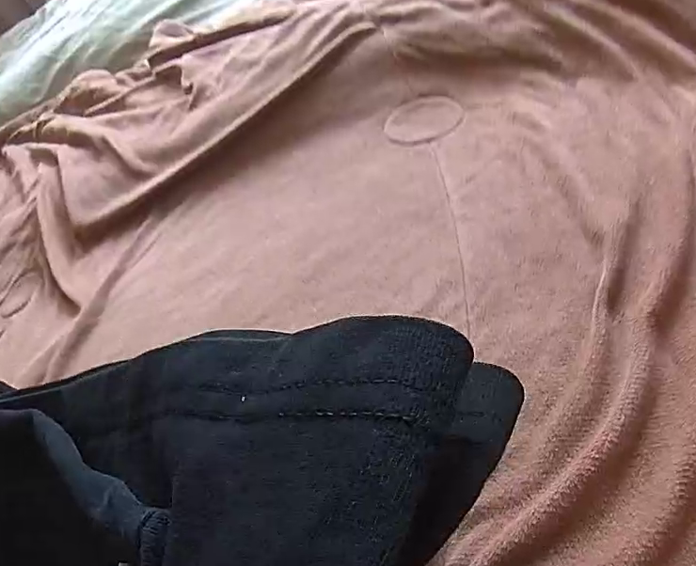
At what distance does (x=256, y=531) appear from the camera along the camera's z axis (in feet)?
0.280

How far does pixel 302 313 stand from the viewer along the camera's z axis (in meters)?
0.345

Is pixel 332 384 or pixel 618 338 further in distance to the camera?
pixel 618 338

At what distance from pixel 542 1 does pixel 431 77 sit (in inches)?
5.11

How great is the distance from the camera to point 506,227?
335mm

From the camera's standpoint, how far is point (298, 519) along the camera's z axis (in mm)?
84

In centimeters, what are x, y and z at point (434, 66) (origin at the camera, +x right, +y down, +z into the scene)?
(7.8, -17.8, 46.6)

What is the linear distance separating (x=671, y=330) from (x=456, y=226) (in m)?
0.143

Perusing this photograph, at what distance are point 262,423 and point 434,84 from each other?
41.3 cm

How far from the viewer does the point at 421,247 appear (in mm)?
349

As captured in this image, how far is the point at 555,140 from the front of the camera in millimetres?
374

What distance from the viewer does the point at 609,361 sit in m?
0.249

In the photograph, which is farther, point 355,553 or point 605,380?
point 605,380

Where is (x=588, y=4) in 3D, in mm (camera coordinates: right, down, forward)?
(211, -237, 427)

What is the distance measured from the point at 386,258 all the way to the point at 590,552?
205 mm

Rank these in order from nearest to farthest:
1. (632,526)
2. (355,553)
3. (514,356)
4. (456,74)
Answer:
(355,553), (632,526), (514,356), (456,74)

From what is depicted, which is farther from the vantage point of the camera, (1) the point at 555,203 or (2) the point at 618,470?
(1) the point at 555,203

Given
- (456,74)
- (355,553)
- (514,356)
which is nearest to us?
(355,553)

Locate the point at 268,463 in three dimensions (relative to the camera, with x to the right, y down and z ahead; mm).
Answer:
(-13, 29, 94)

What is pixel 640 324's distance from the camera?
10.09 inches

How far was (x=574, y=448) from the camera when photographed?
0.742 ft

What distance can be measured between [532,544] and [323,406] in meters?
0.151
